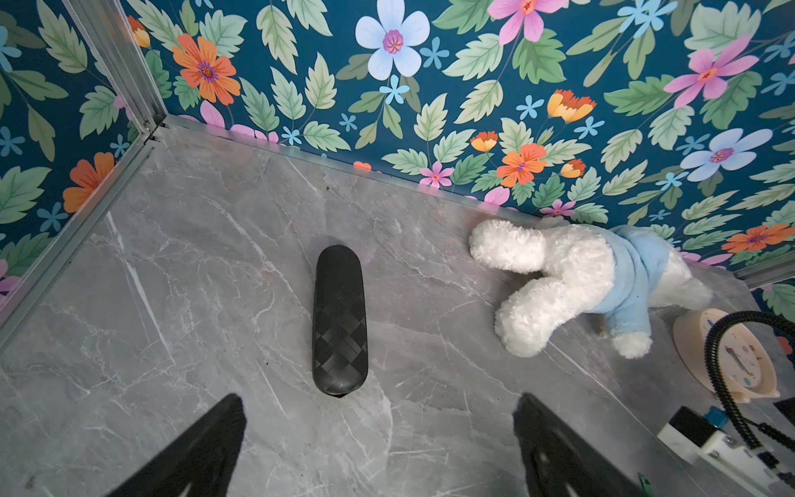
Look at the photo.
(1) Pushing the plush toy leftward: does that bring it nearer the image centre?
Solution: Yes.
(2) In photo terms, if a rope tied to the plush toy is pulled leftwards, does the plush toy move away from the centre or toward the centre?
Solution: Toward the centre.
